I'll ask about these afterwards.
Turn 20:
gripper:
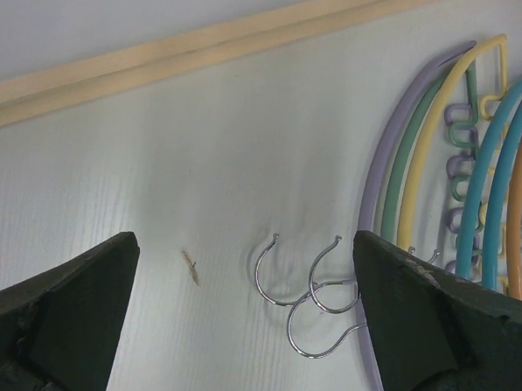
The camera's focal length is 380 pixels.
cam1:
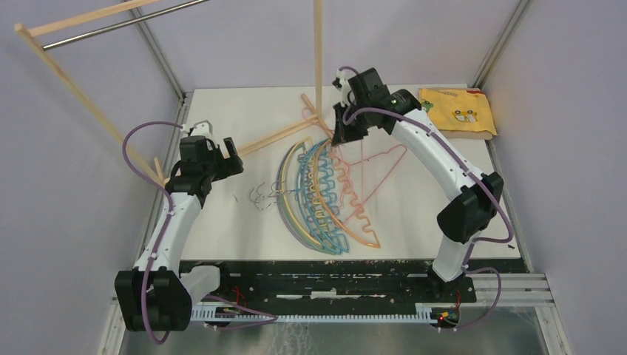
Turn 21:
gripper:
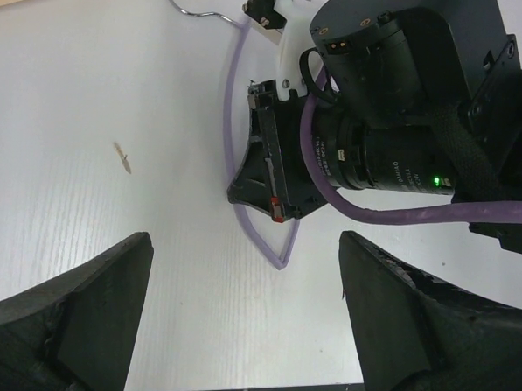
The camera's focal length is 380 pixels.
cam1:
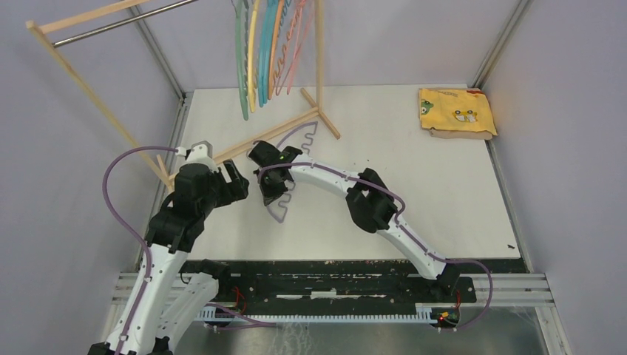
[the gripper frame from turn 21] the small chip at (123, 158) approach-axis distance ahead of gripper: 15.3cm.
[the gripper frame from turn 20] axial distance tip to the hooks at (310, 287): 5.3cm.
